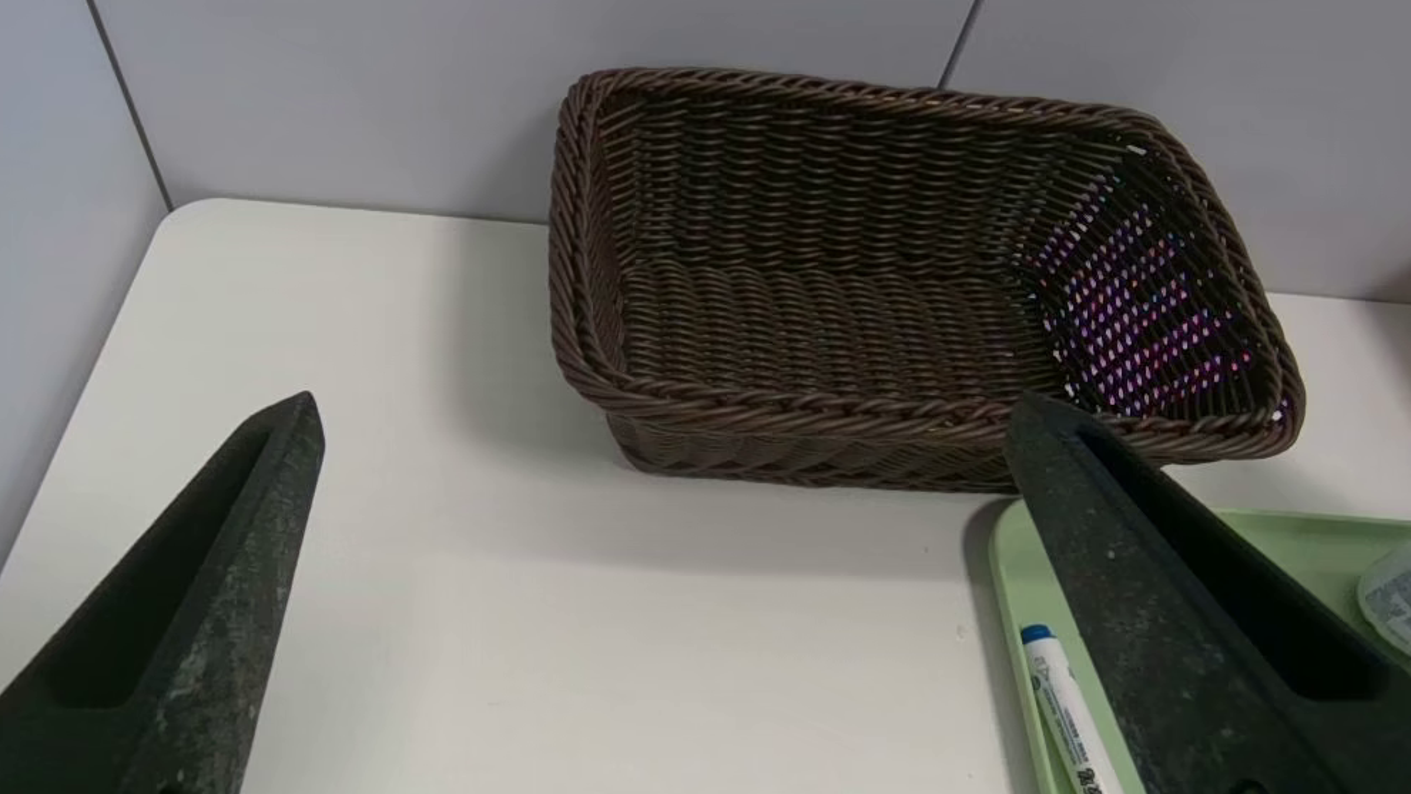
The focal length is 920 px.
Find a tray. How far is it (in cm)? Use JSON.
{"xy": [1018, 580], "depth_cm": 40.7}
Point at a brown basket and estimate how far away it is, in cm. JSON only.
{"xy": [904, 267], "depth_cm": 50.2}
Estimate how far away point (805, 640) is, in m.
0.390
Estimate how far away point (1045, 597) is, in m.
0.406
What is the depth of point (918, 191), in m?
0.468
